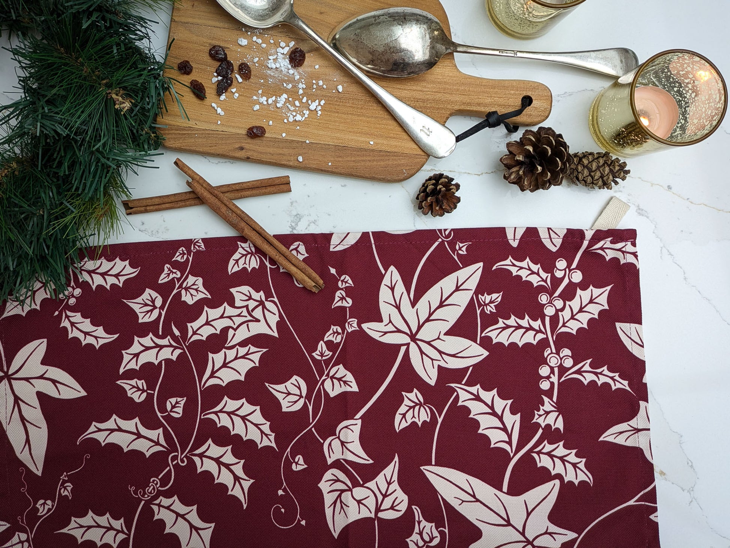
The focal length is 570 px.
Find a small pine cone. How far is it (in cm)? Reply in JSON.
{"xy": [537, 160], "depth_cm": 38.5}
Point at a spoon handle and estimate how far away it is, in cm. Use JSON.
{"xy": [570, 57], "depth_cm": 40.5}
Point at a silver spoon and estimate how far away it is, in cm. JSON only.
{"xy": [430, 42], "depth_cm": 39.4}
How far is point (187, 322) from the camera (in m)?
0.393
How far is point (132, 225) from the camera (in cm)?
40.4
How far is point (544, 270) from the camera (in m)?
0.397
